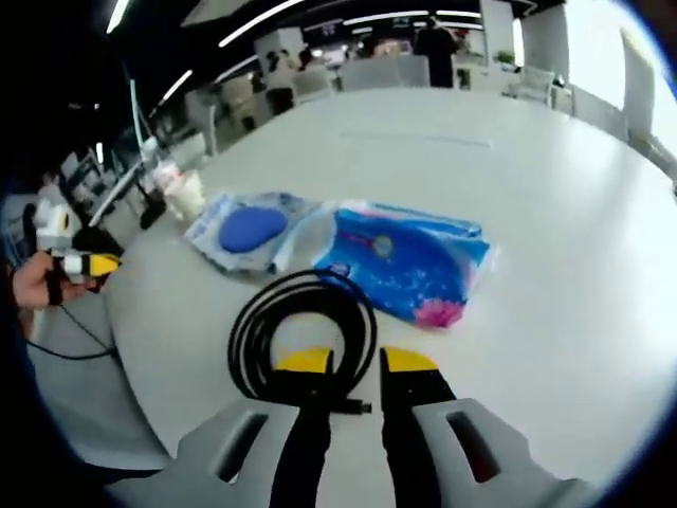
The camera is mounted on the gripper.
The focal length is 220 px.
Along the viewing direction, how far away is the surface at <339, 97>?
(a) 217.6 cm
(b) 130.0 cm
(c) 77.6 cm
c
which is nearer, the surface at <245, 305> or the surface at <415, 300>
(a) the surface at <245, 305>
(b) the surface at <415, 300>
b
Can you see whether the surface at <256, 322> or the surface at <328, 82> is farther from the camera?
(a) the surface at <328, 82>
(b) the surface at <256, 322>
a
